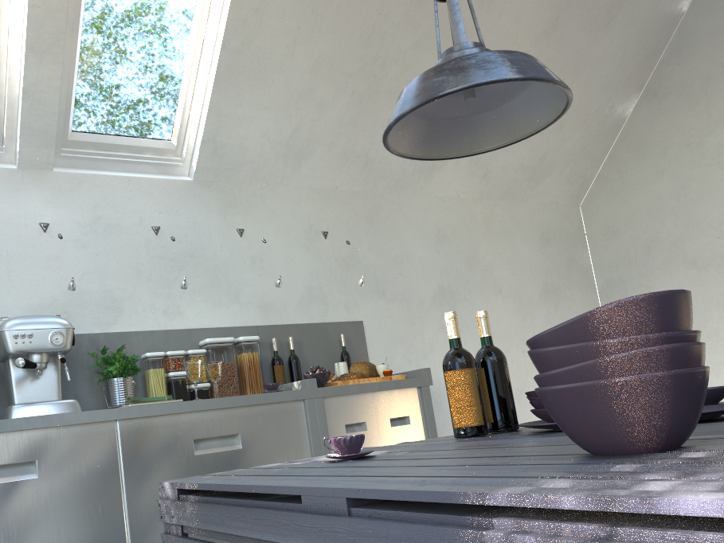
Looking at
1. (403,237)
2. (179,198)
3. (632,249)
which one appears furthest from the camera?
(632,249)

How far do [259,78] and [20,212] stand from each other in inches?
58.7

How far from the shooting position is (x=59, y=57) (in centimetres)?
331

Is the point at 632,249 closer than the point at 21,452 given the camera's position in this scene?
No

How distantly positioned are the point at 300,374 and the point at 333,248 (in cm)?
91

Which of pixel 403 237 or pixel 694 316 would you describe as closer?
pixel 403 237

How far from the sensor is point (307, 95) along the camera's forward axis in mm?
4148

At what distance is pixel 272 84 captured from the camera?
3993mm

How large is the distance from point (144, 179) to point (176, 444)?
5.22ft

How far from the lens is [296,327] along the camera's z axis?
4190 millimetres

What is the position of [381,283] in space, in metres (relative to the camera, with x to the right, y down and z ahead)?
(0.12, 0.08, 4.68)

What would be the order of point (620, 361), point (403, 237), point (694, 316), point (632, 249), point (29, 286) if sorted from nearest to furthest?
point (620, 361)
point (29, 286)
point (403, 237)
point (694, 316)
point (632, 249)

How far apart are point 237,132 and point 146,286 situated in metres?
1.05

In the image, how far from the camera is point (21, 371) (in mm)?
3016

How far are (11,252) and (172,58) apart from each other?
136 centimetres

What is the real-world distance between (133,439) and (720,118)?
451 centimetres

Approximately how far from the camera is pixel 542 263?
5659 millimetres

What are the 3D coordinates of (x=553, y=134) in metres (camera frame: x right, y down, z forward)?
(1.41, -1.00, 5.45)

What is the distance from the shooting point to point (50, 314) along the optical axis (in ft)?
11.1

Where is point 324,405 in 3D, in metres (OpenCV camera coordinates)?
(-0.20, 0.69, 3.54)

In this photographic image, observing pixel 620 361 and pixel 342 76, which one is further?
pixel 342 76

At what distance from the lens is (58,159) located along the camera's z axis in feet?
12.0

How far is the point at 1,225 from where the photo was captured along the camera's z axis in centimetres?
335
